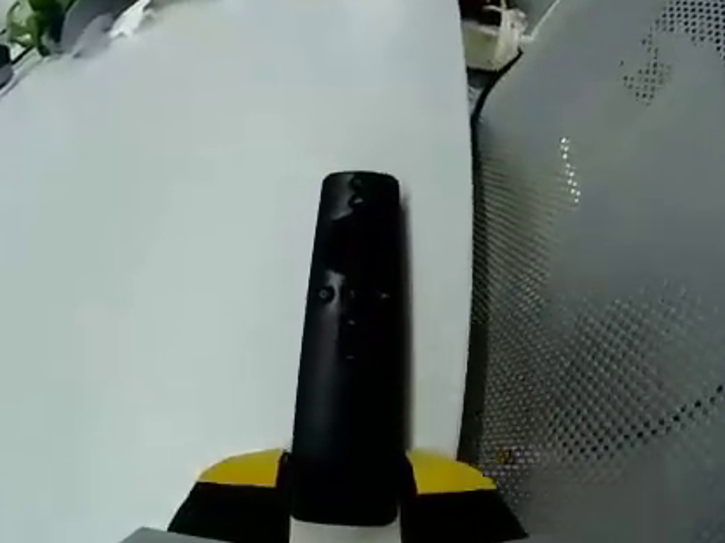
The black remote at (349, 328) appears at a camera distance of 12.0 centimeters.
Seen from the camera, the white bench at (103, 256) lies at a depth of 16.7 centimeters.
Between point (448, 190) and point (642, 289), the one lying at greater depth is point (448, 190).
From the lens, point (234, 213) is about 17.9 centimeters away.
